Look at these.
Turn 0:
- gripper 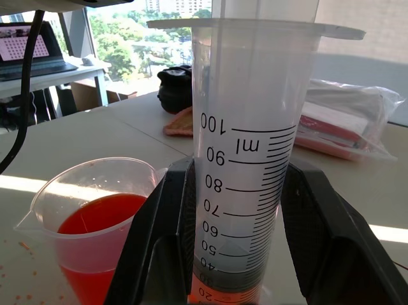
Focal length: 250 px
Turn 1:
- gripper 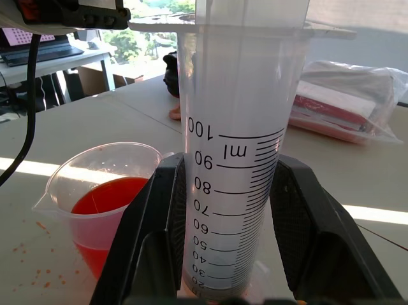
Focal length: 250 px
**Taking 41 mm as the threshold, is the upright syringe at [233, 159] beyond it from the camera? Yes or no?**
Yes.

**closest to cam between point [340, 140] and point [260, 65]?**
Point [260, 65].

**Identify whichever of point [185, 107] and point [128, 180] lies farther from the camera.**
Point [128, 180].

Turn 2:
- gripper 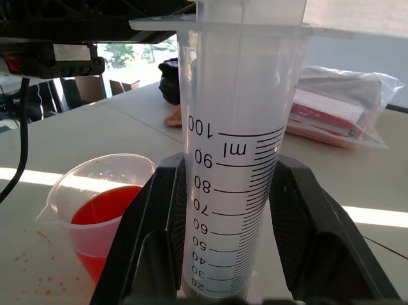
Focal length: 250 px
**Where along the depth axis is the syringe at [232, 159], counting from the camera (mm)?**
72 mm.

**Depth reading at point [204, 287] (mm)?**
99 mm.

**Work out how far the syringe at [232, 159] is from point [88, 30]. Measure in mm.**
67 mm.

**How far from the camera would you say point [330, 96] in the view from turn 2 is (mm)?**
462 mm.

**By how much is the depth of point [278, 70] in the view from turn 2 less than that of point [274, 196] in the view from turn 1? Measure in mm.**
21 mm.

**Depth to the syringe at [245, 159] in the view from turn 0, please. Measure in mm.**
75 mm.

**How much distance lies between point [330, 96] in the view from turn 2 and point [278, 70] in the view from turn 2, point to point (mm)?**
462 mm.

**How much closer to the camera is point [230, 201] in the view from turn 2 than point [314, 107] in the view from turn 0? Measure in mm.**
386 mm.

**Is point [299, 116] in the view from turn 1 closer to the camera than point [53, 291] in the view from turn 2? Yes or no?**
No.

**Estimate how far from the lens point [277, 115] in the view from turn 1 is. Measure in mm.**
70 mm.

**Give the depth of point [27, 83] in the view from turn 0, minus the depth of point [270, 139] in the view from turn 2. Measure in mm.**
124 mm.

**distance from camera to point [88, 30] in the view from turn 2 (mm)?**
87 mm.

